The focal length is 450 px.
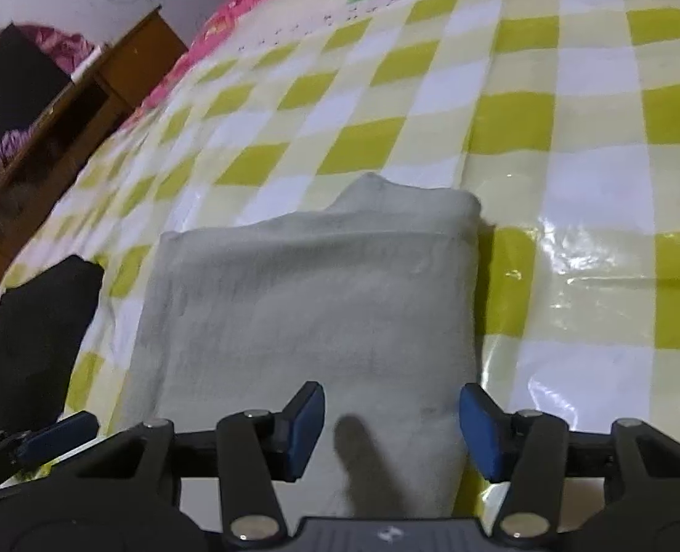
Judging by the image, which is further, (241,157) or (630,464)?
(241,157)

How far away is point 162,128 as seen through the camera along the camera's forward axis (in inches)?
22.83

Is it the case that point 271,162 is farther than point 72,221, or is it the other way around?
point 72,221

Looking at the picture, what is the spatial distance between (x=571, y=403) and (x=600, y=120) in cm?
16.2

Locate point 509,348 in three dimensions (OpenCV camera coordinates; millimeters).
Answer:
(69, 30, 176)

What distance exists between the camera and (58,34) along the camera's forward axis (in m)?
1.43

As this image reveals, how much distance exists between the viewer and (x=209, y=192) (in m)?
0.38

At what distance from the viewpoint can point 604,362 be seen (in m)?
0.15

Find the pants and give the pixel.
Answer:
(310, 302)

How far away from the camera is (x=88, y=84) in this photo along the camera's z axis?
4.174ft

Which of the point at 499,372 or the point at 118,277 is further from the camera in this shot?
the point at 118,277

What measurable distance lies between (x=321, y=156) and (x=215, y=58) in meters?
0.47

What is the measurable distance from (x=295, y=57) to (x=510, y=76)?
0.31 meters

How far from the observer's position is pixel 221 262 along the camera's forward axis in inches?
8.09

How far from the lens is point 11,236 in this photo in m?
1.10

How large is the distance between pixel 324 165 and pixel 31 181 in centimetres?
132.3

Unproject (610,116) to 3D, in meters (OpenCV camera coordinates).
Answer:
(0.149, -0.091, 0.212)

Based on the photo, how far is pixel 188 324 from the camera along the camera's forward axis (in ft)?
0.69
